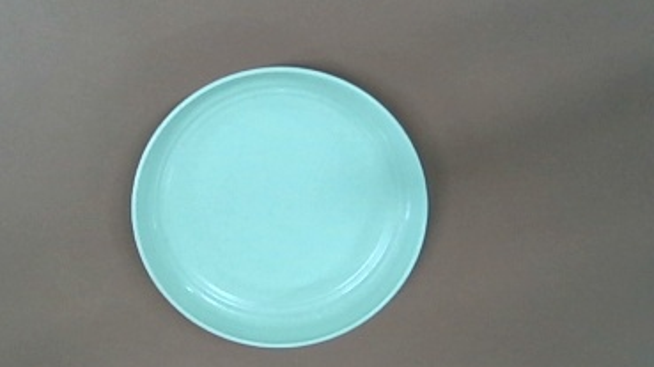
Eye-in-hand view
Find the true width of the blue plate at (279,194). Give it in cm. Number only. 19.8
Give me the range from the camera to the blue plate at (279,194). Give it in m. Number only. 0.478
